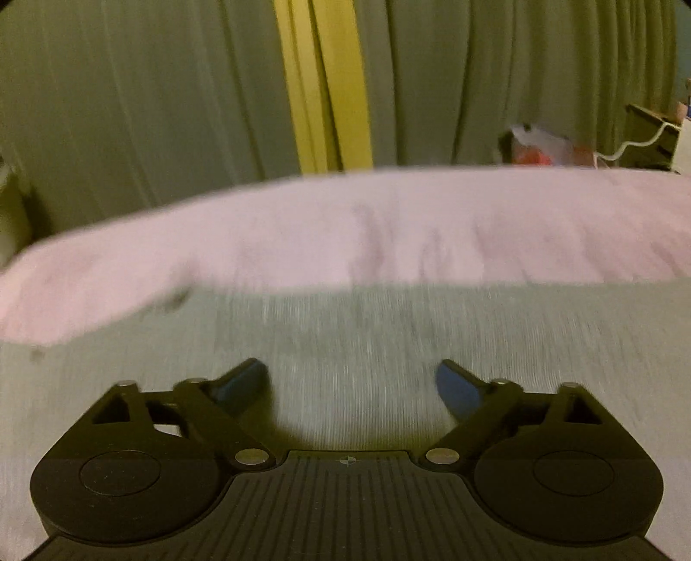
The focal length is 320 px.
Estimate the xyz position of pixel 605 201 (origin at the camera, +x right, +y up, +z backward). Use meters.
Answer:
(0.282, 0.092, -0.280)

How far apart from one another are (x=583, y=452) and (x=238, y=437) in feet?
0.263

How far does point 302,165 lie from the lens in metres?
0.959

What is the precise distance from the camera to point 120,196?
876 mm

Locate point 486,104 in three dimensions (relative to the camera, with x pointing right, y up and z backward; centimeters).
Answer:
(44.3, 61.7, -93.5)

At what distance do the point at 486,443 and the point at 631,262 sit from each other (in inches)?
9.86

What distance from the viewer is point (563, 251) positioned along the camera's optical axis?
22.4 cm

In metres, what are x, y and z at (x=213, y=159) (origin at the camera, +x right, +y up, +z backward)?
(-0.456, 0.385, -0.895)

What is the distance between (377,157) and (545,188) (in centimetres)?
73.5

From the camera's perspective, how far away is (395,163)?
0.976m

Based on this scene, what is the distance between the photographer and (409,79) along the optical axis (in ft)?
2.804

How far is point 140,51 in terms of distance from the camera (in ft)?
1.977

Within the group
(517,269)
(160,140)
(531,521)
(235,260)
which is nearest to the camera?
(531,521)

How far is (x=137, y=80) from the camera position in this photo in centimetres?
66.2

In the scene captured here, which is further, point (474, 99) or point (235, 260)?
point (474, 99)

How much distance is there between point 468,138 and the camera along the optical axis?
1011 millimetres

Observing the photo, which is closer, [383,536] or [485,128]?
[383,536]

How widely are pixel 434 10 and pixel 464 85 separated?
0.284 meters

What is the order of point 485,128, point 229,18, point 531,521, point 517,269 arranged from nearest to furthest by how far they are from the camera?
1. point 531,521
2. point 517,269
3. point 229,18
4. point 485,128

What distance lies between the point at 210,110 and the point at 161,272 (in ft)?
2.560

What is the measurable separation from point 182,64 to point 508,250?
99.0cm

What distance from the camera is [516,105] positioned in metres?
0.936

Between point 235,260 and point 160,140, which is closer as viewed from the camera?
point 235,260
